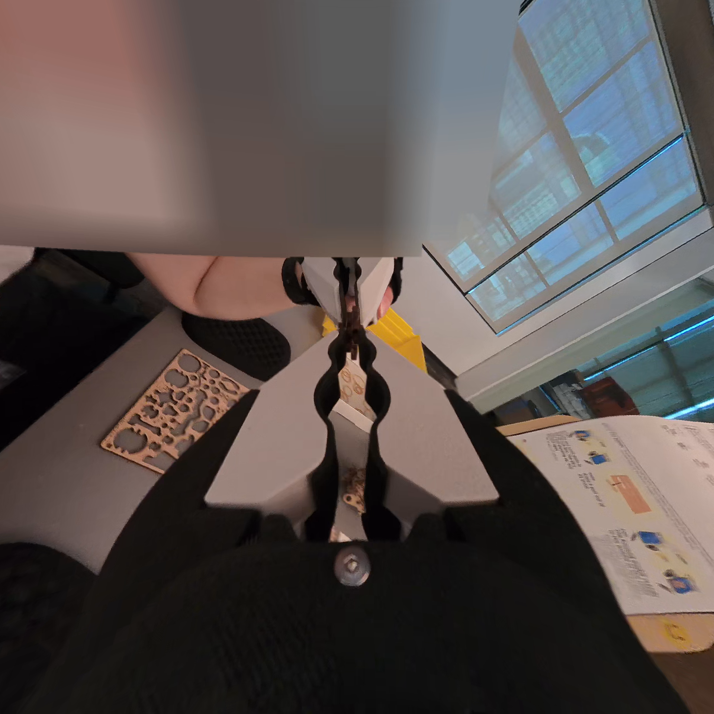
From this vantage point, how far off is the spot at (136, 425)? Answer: 32.7 centimetres
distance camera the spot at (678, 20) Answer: 197.8 centimetres
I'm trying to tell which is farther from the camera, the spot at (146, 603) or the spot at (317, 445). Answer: the spot at (317, 445)
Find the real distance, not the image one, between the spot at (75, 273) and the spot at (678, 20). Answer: 378.0 centimetres
